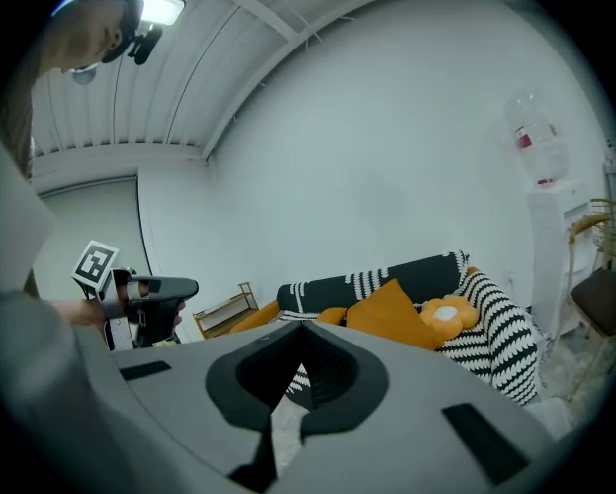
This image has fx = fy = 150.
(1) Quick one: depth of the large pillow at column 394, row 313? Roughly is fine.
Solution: The depth is 26 inches.
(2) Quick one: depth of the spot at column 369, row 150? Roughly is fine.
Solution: The depth is 35 inches.
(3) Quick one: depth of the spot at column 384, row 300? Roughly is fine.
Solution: The depth is 31 inches.
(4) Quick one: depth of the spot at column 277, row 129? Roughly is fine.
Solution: The depth is 48 inches.
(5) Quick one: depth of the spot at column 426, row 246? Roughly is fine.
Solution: The depth is 32 inches.
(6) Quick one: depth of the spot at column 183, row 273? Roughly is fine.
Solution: The depth is 55 inches.
